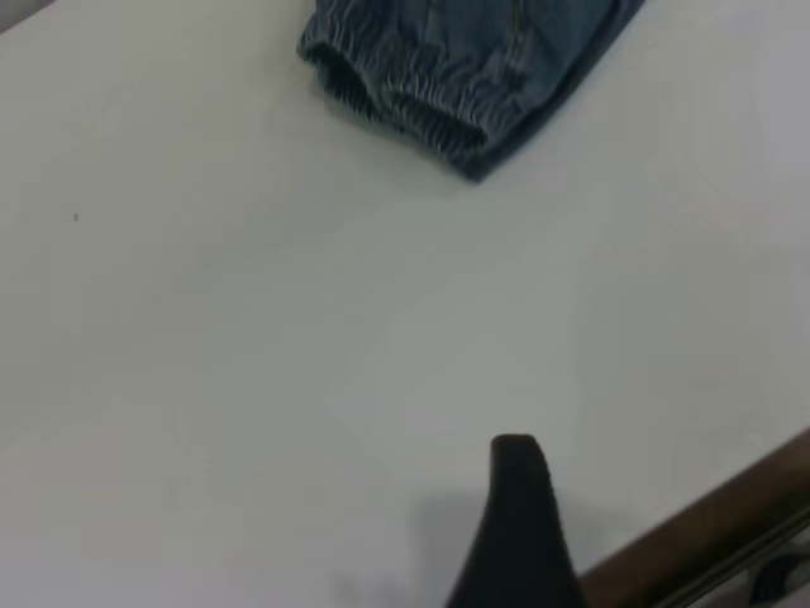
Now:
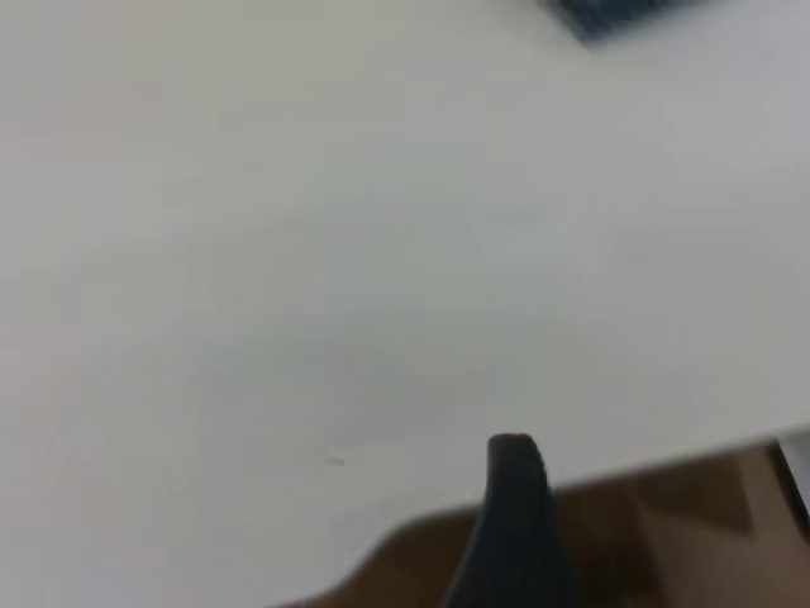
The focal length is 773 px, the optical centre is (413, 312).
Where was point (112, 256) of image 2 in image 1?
out of view
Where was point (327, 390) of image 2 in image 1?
out of view
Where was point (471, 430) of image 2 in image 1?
out of view
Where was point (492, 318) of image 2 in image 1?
hidden
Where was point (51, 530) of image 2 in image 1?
out of view
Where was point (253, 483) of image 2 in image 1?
out of view
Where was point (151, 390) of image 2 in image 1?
out of view
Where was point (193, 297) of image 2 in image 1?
out of view
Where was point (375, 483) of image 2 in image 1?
out of view
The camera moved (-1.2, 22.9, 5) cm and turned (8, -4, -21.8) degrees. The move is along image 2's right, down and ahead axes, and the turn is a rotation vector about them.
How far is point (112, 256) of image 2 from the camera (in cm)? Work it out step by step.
In image 1: out of view, so can't triangulate
Estimated depth ≈ 42.7 cm
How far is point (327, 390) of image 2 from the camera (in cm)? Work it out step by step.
In image 1: out of view, so can't triangulate
Estimated depth ≈ 38.4 cm
